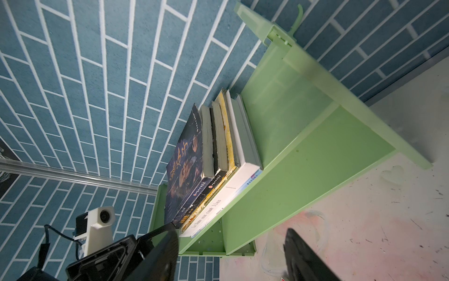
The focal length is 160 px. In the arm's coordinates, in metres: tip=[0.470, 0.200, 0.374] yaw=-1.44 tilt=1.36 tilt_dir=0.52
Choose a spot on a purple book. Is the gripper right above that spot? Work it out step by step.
Purple book: at (186, 165)
Spot straight below the gripper: (438, 265)
Error right in the image: about -0.156 m
Error up in the image: about 0.131 m
Image right, in the arm's axes = (cos(yaw), sin(yaw)) = (cos(-1.44), sin(-1.44)) = (0.130, -0.991)
Image up, in the arm's axes = (-sin(yaw), cos(yaw)) = (0.991, 0.130)
Move = error right * image right + error up * image up = -0.156 * (0.130, -0.991) + 0.131 * (0.991, 0.130) = (0.110, 0.172) m
New position = tip + move = (0.470, 0.200) + (0.110, 0.172) = (0.580, 0.372) m
Length of the move = sqrt(0.110^2 + 0.172^2) = 0.204 m
Lined up (within 0.02 m)? 0.204 >= 0.02, so no
